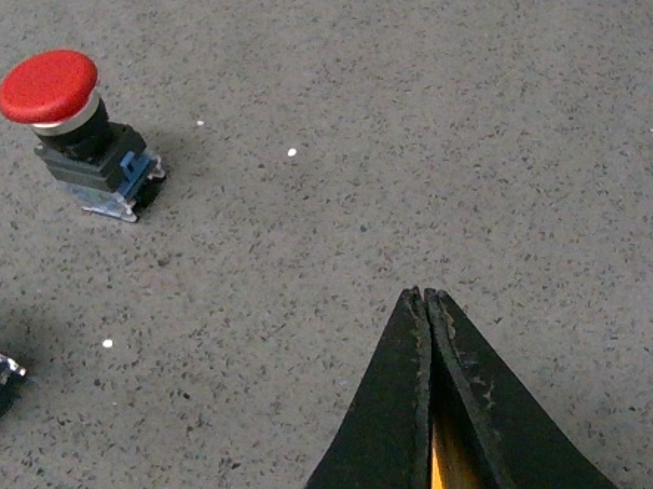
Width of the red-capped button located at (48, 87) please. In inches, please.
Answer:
roughly 1.5 inches
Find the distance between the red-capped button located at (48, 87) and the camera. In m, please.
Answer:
0.222 meters from the camera.
